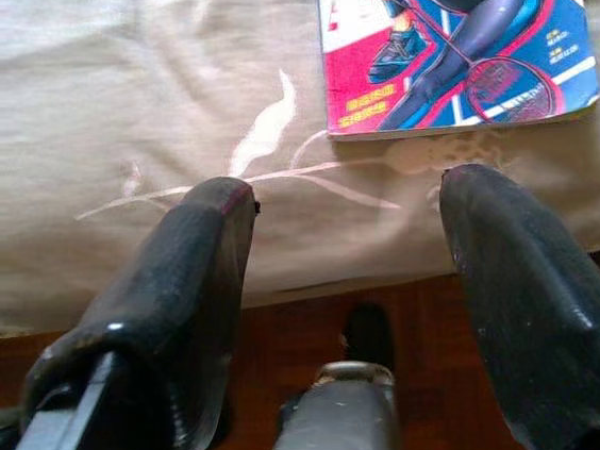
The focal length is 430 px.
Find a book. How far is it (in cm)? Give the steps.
Pixel: (431, 51)
Edges: (323, 57), (587, 38)
Size in the image = √((587 − 323)² + (57 − 38)²) = 265 px
Real size ≈ 14.6 cm
Depth = focal length × real size ÷ size in the image = 430 × 14.6 ÷ 265 = 23.7 cm
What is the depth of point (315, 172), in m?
0.252
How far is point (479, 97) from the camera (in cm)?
23.7
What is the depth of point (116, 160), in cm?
25.7
